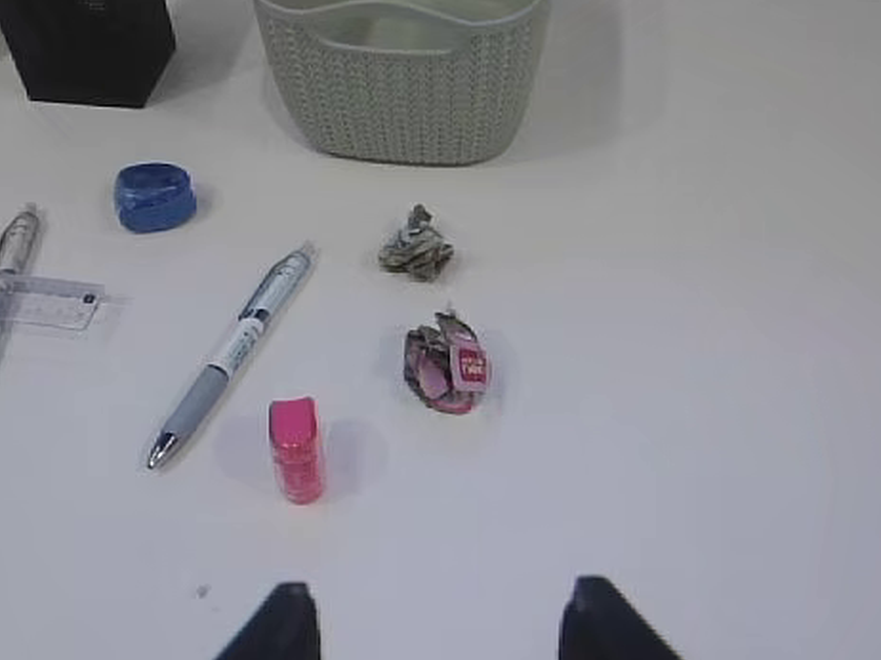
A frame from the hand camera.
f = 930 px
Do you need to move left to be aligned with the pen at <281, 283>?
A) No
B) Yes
B) Yes

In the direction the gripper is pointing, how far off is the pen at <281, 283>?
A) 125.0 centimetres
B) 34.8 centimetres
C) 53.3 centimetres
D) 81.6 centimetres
B) 34.8 centimetres

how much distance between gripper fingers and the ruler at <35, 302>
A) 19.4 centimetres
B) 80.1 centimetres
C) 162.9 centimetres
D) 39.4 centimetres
D) 39.4 centimetres

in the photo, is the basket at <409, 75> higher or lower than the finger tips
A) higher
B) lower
A) higher

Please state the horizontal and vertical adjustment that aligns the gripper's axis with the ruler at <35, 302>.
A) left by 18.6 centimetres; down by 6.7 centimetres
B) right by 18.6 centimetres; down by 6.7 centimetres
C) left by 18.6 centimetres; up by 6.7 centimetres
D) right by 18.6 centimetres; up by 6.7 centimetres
A) left by 18.6 centimetres; down by 6.7 centimetres

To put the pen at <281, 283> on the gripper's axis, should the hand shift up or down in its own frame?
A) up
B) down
B) down

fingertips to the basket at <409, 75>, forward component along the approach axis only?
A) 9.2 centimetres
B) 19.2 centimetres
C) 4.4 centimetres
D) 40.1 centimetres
D) 40.1 centimetres

